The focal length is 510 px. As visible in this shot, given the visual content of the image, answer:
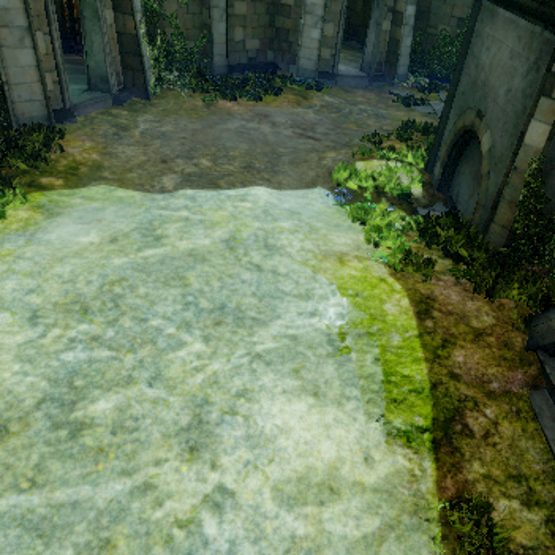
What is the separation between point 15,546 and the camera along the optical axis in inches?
202

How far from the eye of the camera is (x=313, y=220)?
10779 millimetres

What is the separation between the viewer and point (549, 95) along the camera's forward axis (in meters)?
8.02

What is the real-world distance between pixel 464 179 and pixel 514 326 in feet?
16.3

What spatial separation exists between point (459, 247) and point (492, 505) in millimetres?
5358

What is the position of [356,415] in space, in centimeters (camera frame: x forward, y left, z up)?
(665, -109, -184)

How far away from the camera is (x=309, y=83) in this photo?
19.7m

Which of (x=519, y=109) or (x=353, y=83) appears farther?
(x=353, y=83)

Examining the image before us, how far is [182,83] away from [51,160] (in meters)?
6.52

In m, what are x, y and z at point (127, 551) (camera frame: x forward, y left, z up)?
(5.25, 1.46, -2.74)

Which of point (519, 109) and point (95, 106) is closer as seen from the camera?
point (519, 109)

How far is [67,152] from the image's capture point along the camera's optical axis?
12862mm

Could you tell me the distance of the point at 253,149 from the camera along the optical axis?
47.1 ft

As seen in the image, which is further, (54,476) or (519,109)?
(519,109)

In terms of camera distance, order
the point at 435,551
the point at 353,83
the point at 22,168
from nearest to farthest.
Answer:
the point at 435,551, the point at 22,168, the point at 353,83

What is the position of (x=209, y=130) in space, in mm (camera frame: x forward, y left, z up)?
(15117, 1867, 4261)

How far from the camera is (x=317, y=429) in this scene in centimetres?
638

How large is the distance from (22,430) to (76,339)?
1492 mm

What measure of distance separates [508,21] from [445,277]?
17.4 ft

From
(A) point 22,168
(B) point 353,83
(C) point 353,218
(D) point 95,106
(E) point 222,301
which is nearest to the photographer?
(E) point 222,301

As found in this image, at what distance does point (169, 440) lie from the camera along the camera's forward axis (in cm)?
612

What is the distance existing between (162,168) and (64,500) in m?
8.73

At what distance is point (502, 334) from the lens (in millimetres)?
8064
